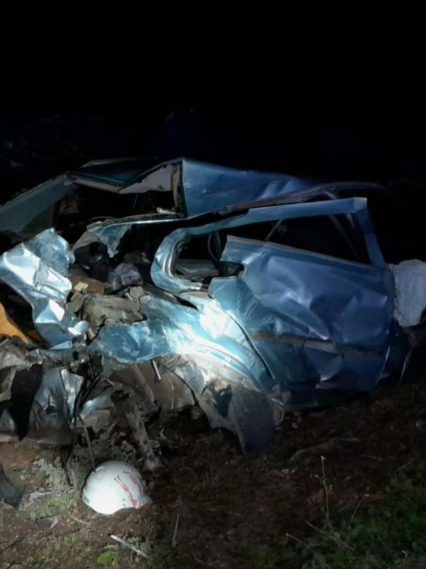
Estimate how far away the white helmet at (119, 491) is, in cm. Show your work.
Endpoints: (81, 496), (148, 496)
Physical size ≈ 30.4 cm
Apparent size = 148 - 81 = 67 px
Focal length ≈ 620 px
Depth = focal length · physical size / apparent size = 620 · 30.4 / 67 = 281.3 cm
